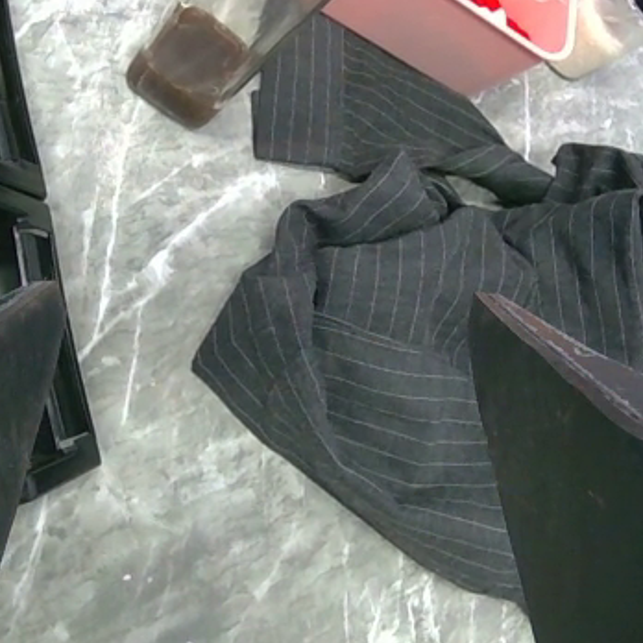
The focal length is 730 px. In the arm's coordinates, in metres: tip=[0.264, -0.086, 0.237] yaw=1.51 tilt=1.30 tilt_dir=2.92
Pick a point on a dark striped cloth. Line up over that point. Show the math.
Dark striped cloth: at (444, 270)
Spot straight below the gripper: (61, 405)
Offset right in the picture ~ 0.186 m
Offset up in the picture ~ 0.081 m
Picture right, in the arm's axes = (cos(yaw), sin(yaw)) = (cos(1.51), sin(1.51)) = (0.061, 0.998)
Picture up, in the arm's axes = (-sin(yaw), cos(yaw)) = (-0.998, 0.061)
Move = offset right * picture right + offset up * picture up = 0.186 * (0.061, 0.998) + 0.081 * (-0.998, 0.061) = (-0.069, 0.191) m
New position = tip + move = (0.264, -0.086) + (-0.069, 0.191) = (0.195, 0.105) m
Distance to move = sqrt((-0.069)**2 + 0.191**2) = 0.203 m
Already lined up (within 0.02 m)? 0.203 >= 0.02, so no
